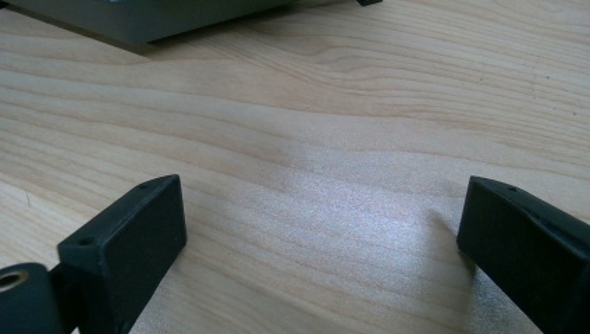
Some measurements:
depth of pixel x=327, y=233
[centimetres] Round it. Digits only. 7
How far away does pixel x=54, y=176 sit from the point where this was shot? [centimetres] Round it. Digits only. 8
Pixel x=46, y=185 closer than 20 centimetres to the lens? yes
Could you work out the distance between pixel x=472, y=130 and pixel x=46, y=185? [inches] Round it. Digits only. 4
